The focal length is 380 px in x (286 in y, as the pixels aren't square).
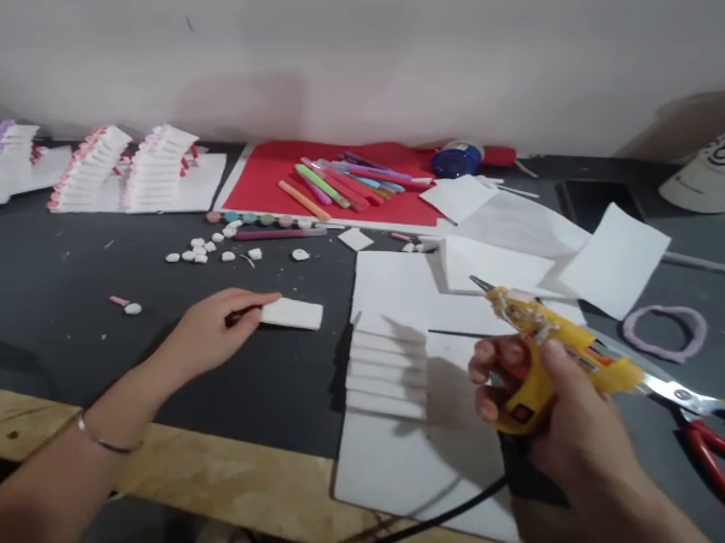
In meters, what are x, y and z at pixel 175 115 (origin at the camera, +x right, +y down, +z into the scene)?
(-0.318, -0.355, 0.559)

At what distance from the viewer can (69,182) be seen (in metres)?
0.507

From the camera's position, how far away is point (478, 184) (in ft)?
1.868

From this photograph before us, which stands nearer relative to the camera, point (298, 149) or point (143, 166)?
point (143, 166)

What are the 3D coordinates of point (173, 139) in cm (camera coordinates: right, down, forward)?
(-28.8, -26.8, 50.7)

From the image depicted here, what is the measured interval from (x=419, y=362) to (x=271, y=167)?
42.0cm

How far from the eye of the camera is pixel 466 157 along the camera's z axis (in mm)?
552

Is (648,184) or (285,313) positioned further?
(648,184)

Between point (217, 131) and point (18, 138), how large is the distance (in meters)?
0.357

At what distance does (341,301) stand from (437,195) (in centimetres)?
25.4

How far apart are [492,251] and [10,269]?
61.3cm

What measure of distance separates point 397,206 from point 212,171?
0.300 meters

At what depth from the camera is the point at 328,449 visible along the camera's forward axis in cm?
35.5

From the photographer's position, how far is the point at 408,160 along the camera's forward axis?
59.4cm

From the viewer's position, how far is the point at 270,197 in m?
0.526

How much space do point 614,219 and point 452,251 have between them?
184mm

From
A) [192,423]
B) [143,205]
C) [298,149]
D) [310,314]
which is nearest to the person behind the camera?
[192,423]

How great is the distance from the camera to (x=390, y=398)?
0.367 meters

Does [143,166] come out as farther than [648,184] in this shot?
No

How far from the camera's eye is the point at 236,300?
37.7cm

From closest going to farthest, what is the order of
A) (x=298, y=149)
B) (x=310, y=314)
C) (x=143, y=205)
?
1. (x=310, y=314)
2. (x=143, y=205)
3. (x=298, y=149)

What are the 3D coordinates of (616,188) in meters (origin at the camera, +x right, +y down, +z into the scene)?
(0.343, -0.159, 0.599)

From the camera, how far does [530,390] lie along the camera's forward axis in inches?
12.47
